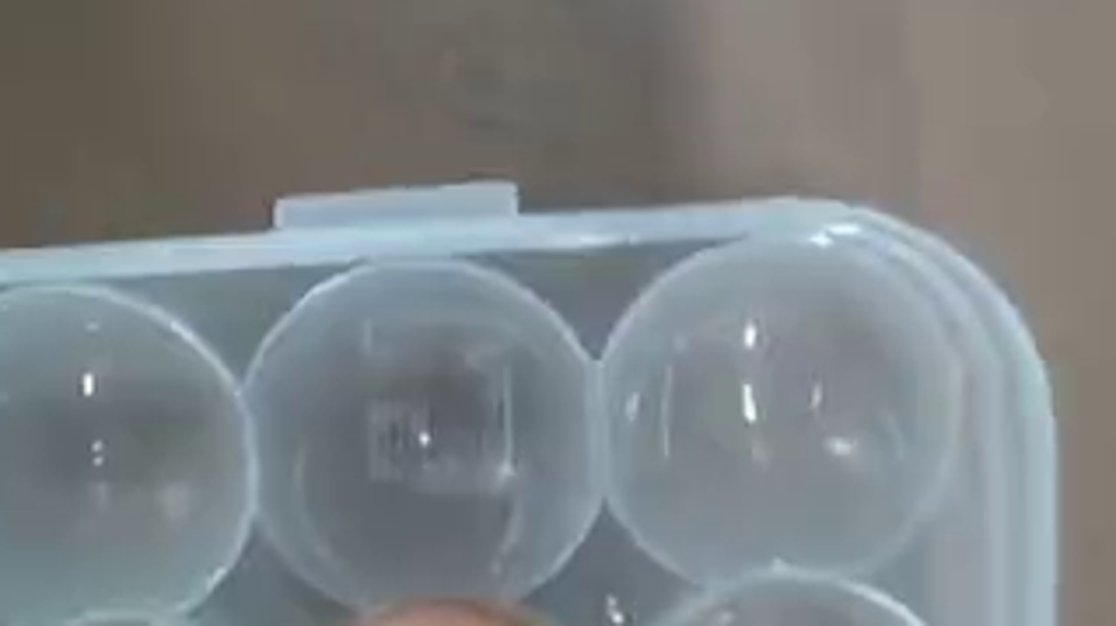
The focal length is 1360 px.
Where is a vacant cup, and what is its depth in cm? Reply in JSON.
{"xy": [421, 396], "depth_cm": 19.2}
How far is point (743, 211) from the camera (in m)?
0.171
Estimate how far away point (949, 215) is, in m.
0.205
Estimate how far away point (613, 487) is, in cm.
18.8
